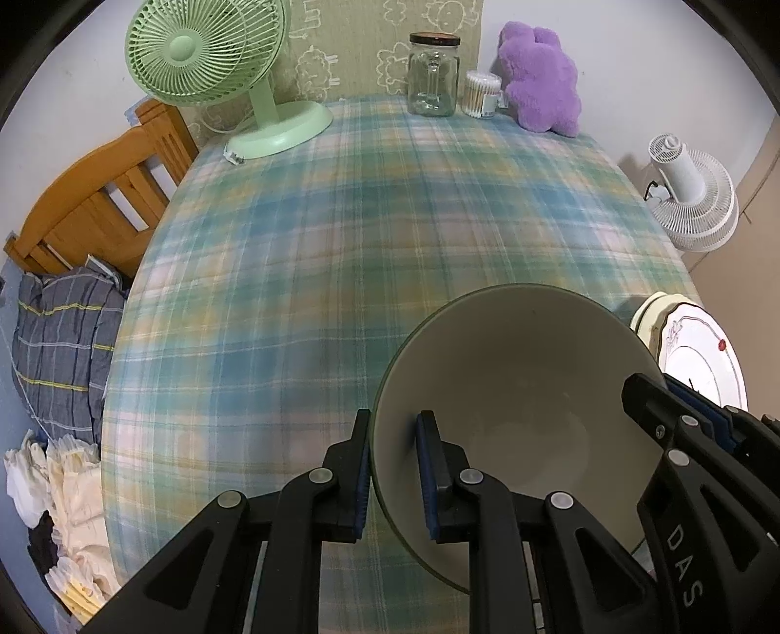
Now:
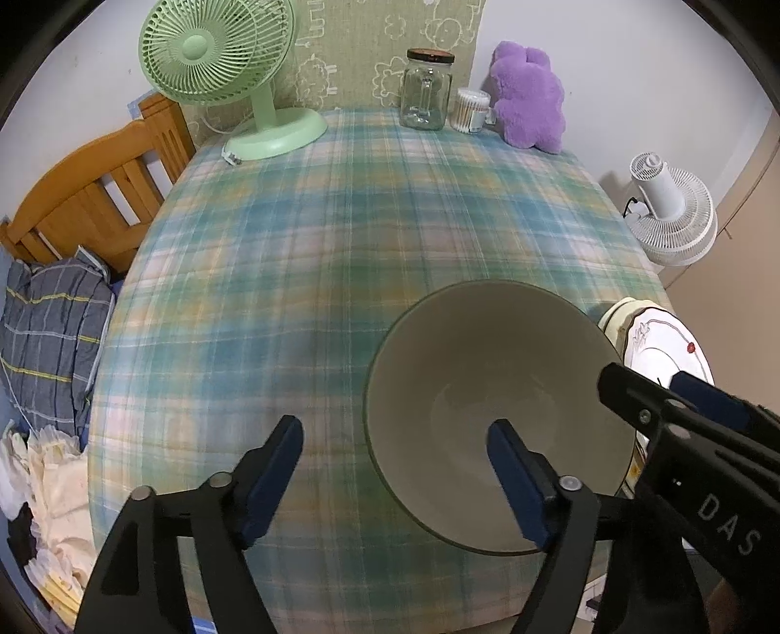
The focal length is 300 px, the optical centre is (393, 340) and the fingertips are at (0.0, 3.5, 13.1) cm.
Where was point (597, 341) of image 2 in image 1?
[629, 345]
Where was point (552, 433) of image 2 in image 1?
[583, 463]
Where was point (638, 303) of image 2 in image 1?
[670, 298]
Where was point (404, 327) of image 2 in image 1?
[423, 339]
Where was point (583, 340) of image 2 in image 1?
[613, 347]
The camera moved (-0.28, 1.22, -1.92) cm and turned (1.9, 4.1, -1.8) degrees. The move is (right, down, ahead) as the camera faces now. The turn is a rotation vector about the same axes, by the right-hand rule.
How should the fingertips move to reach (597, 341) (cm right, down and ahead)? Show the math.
Match in image 1: (629, 345)
Lens distortion: too large to triangulate
Estimated depth ≈ 13.0 cm
Right of the camera ≈ 10.6 cm
Down from the camera ≈ 0.0 cm
Offset = (right, down, depth) - fingertips = (10.6, 0.0, 13.0) - (0.0, 3.5, 13.1) = (10.6, -3.5, -0.1) cm
Would the fingertips close on that exact spot? no
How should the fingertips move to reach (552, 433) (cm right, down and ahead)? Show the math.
Match in image 1: (583, 463)
Lens distortion: too large to triangulate
Estimated depth ≈ 13.5 cm
Right of the camera ≈ 8.3 cm
Down from the camera ≈ 4.8 cm
Offset = (right, down, depth) - fingertips = (8.3, 4.8, 13.5) - (0.0, 3.5, 13.1) = (8.3, 1.3, 0.4) cm
Would the fingertips close on that exact spot? no
